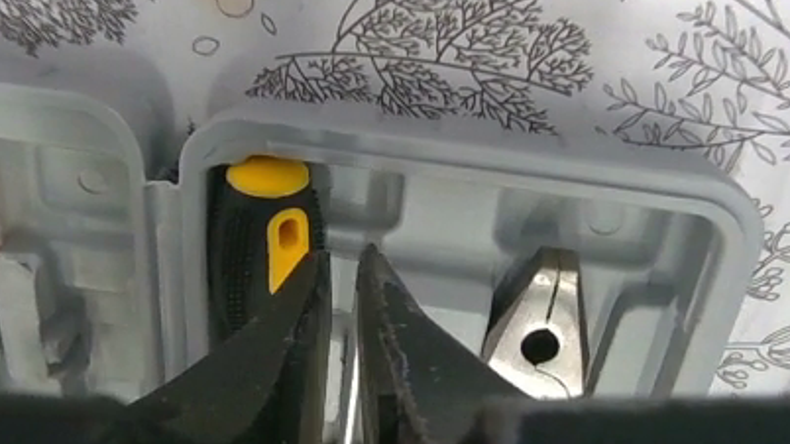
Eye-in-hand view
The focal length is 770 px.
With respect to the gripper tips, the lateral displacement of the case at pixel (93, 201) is 2.5 inches to the left.
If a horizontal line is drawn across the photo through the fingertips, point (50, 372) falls below it.
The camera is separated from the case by 7.6 inches.
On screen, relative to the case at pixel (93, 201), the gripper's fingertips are lower.
